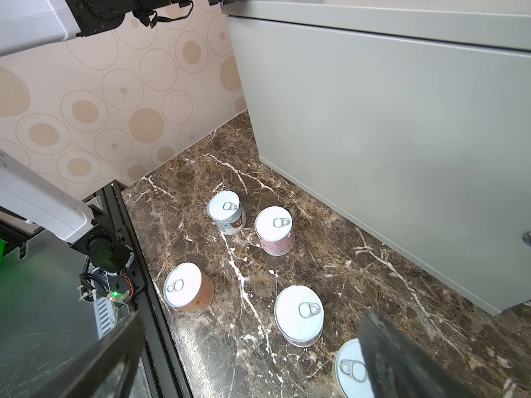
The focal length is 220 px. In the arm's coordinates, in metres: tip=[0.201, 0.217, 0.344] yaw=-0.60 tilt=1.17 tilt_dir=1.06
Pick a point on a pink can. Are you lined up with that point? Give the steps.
Pink can: at (273, 220)
Going straight down, the gripper lands at: (296, 373)
Gap right in the image ~ -0.011 m
Gap up in the image ~ 0.227 m
Image right, in the arm's axes = (cos(yaw), sin(yaw)) = (cos(-0.60), sin(-0.60)) = (0.825, -0.565)
Image up, in the arm's axes = (-sin(yaw), cos(yaw)) = (0.565, 0.825)
Move = gap right * image right + gap up * image up = -0.011 * (0.825, -0.565) + 0.227 * (0.565, 0.825) = (0.119, 0.193) m
Goal = tip + move = (0.201, 0.217) + (0.119, 0.193) = (0.320, 0.410) m
Length of the move = sqrt(0.119**2 + 0.193**2) = 0.227 m
Lined up (within 0.02 m)? 0.227 >= 0.02, so no
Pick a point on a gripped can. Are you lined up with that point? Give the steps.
Gripped can: at (225, 209)
Going straight down, the gripper lands at: (296, 373)
Gap right in the image ~ -0.116 m
Gap up in the image ~ 0.271 m
Image right, in the arm's axes = (cos(yaw), sin(yaw)) = (cos(-0.60), sin(-0.60)) = (0.825, -0.565)
Image up, in the arm's axes = (-sin(yaw), cos(yaw)) = (0.565, 0.825)
Move = gap right * image right + gap up * image up = -0.116 * (0.825, -0.565) + 0.271 * (0.565, 0.825) = (0.057, 0.289) m
Goal = tip + move = (0.201, 0.217) + (0.057, 0.289) = (0.258, 0.506) m
Length of the move = sqrt(0.057**2 + 0.289**2) = 0.295 m
Lined up (within 0.02 m)? 0.295 >= 0.02, so no
